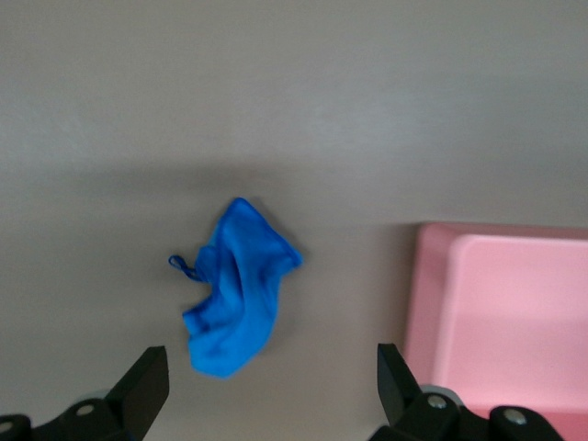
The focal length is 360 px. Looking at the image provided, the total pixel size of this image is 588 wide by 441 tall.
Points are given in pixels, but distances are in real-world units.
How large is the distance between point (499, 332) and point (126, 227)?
0.416 meters

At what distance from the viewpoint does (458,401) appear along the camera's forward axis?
0.364 feet

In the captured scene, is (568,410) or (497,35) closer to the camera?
(497,35)

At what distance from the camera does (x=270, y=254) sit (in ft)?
1.149

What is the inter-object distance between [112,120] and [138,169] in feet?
0.169

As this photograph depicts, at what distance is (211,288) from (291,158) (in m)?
0.161

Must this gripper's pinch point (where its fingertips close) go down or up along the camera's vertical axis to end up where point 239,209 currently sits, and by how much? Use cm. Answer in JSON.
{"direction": "up", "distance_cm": 7.2}

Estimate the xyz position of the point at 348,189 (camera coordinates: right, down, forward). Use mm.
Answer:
(53, -33, 360)

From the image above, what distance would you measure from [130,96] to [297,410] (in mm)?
383

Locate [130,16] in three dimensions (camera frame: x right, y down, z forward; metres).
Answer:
(-0.153, -0.189, 0.324)

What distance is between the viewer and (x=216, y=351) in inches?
13.90

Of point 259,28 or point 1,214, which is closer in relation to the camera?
point 259,28

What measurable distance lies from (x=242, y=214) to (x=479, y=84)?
0.857 ft

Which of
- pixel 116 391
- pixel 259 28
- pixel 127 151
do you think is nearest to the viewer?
pixel 116 391

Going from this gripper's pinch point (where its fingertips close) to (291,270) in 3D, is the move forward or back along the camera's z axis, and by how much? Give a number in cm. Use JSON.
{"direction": "forward", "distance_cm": 21.2}

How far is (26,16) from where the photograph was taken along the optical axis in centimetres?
32.3

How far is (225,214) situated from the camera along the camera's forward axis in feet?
1.142

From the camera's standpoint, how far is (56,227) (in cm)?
36.4

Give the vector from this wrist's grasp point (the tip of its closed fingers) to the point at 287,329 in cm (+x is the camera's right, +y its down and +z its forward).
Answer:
(0.1, 5.8, 22.7)

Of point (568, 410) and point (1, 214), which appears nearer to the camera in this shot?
point (1, 214)

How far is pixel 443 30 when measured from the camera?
33.0cm

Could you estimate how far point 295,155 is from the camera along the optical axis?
35.2cm

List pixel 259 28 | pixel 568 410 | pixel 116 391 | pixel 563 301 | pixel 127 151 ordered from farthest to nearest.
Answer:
pixel 568 410 → pixel 563 301 → pixel 127 151 → pixel 259 28 → pixel 116 391

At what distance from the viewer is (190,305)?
15.09 inches

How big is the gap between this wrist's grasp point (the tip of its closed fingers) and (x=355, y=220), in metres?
0.223

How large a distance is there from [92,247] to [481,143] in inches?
16.22

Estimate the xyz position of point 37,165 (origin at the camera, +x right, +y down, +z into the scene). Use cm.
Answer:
(-25.8, -5.6, 35.0)
